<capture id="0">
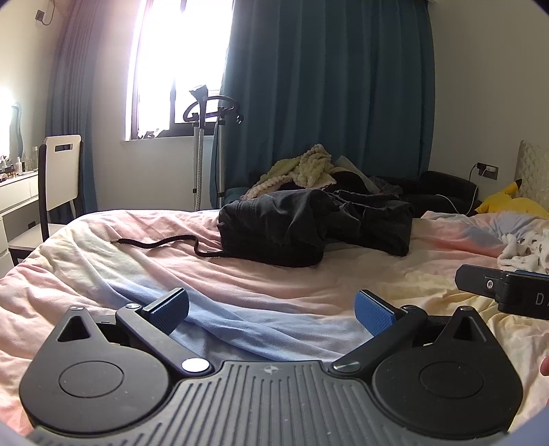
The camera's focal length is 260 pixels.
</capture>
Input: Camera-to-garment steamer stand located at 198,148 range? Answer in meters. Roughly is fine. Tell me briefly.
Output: Looks like 1.4 metres.
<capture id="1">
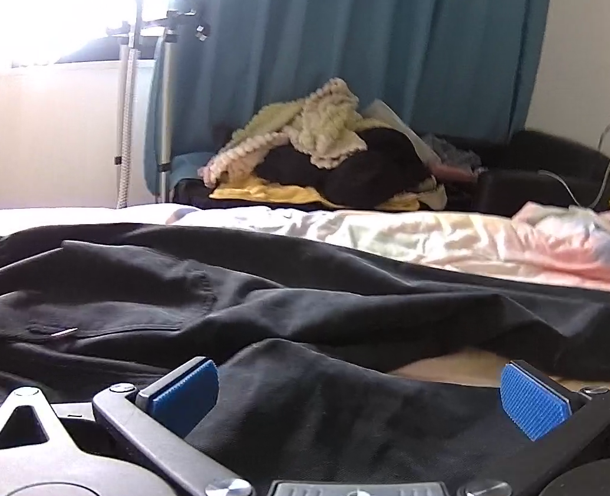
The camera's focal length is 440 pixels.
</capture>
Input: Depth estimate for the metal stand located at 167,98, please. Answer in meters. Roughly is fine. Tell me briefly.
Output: Estimated at 1.2 metres.
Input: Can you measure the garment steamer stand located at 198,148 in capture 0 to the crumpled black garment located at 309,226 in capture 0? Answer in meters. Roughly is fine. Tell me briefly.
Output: approx 1.1 metres
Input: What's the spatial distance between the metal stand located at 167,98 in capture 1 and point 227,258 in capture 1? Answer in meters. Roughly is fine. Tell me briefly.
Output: Estimated: 1.0 metres.
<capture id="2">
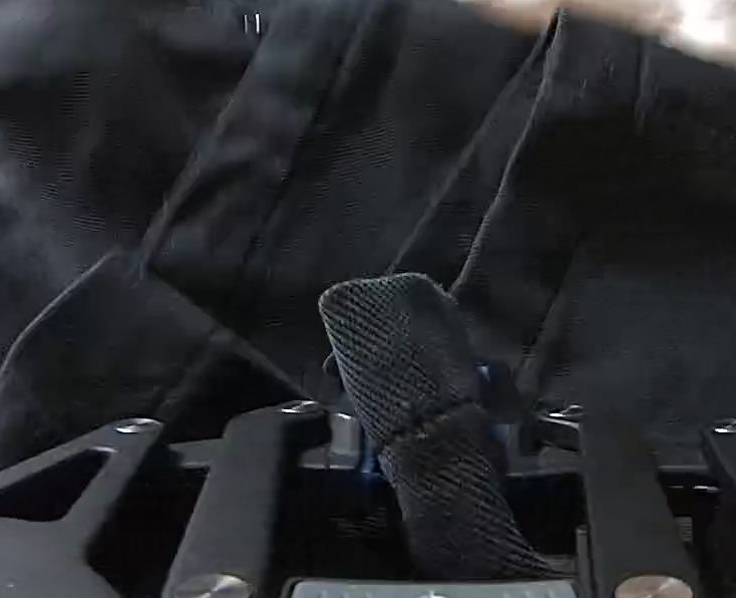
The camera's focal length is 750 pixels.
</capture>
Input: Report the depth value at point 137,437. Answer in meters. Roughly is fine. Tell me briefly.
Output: About 0.1 metres.
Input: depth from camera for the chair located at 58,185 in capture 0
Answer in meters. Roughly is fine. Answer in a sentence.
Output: The camera is 0.9 metres from the chair located at 58,185 in capture 0.
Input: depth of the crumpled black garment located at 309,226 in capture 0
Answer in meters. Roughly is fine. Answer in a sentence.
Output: Its depth is about 0.5 metres.
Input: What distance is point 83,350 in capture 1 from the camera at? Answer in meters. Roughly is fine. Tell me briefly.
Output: Roughly 0.3 metres.
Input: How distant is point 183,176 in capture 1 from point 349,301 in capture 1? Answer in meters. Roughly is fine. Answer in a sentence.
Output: I get 1.1 metres.
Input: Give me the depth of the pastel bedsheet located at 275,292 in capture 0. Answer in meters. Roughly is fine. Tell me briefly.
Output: Depth: 0.4 metres.
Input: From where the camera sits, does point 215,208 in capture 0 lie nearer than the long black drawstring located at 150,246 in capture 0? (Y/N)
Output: N.
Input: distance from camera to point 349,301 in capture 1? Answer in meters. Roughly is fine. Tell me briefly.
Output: 0.4 metres or so.
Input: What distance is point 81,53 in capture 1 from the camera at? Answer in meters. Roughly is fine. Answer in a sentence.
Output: It's about 1.4 metres away.
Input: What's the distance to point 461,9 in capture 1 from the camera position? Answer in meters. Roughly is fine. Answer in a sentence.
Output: That's 1.6 metres.
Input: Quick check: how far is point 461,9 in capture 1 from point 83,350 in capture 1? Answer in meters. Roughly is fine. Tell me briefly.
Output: Roughly 1.9 metres.
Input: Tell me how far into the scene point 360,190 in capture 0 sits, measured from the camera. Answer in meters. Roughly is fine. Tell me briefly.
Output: Approximately 1.4 metres.
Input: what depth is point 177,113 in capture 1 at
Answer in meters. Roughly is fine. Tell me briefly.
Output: Estimated at 1.5 metres.
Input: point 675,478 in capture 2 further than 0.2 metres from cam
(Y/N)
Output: N.
